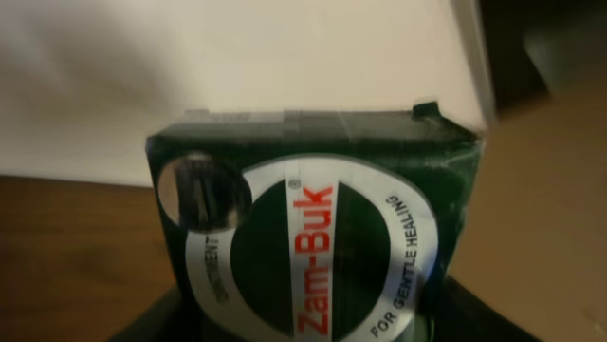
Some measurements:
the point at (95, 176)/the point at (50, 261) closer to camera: point at (50, 261)
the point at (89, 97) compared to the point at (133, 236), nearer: point at (89, 97)
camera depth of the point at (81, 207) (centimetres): 29.7
